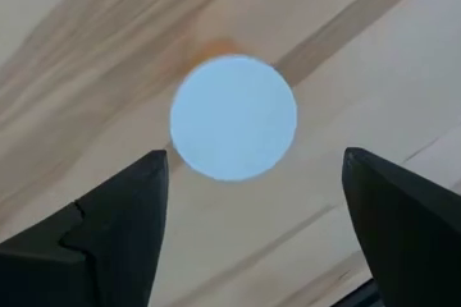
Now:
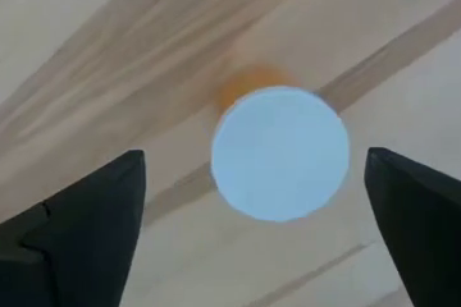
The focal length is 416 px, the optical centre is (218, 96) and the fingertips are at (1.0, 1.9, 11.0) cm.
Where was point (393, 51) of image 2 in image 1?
[345, 20]
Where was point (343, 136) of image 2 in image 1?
[288, 99]
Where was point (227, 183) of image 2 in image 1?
[186, 146]
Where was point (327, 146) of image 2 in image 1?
[274, 109]
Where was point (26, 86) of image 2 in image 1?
out of view
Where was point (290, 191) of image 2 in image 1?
[244, 151]
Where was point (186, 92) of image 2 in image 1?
[154, 70]
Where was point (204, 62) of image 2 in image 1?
[168, 40]
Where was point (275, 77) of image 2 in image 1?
[236, 51]
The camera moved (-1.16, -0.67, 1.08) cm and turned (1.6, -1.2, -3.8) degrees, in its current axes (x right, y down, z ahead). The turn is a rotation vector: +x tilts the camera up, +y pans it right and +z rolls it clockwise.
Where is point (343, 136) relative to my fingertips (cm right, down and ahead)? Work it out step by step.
Same point in image 1: (288, 99)
Lens distortion: small
Without the rotation = (288, 99) rotated by (-1.6, 1.2, 3.8) degrees = (296, 116)
Shift in x = 296 - 343 = -47 px
Pixels from centre = 296 - 218 = 78 px
Depth = (focal length * move right - pixels from centre * move ahead) / shift = (416 * (-1.16) - 78 * 1.08) / (-47) = (-482.56 - 84.24) / (-47) = -566.8 / (-47) = 12.1 cm
Right of the camera = (x - centre x) * depth / focal length = (343 - 218) * 12.1 / 416 = 3.6 cm
Down from the camera = (y - centre y) * depth / focal length = (136 - 96) * 12.1 / 416 = 1.2 cm
From the fingertips = (right, down, depth) - fingertips = (3.6, 1.2, 12.1) - (1.0, 1.9, 11.0) = (2.6, -0.7, 1.1) cm
Would closing now pinch that exact spot? maybe
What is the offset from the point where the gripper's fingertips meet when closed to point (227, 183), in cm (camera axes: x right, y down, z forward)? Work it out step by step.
Same point in image 1: (186, 146)
Lens distortion: small
Without the rotation = (186, 146) rotated by (-1.6, 1.2, 3.8) degrees = (191, 156)
Shift in x = 191 - 227 = -36 px
Pixels from centre = 191 - 218 = -27 px
Depth = (focal length * move right - pixels from centre * move ahead) / shift = (416 * (-1.16) - (-27) * 1.08) / (-36) = (-482.56 - (-29.16)) / (-36) = -453.4 / (-36) = 12.6 cm
Right of the camera = (x - centre x) * depth / focal length = (227 - 218) * 12.6 / 416 = 0.3 cm
Down from the camera = (y - centre y) * depth / focal length = (183 - 96) * 12.6 / 416 = 2.6 cm
From the fingertips = (right, down, depth) - fingertips = (0.3, 2.6, 12.6) - (1.0, 1.9, 11.0) = (-0.7, 0.7, 1.6) cm
Would closing now pinch that exact spot? maybe
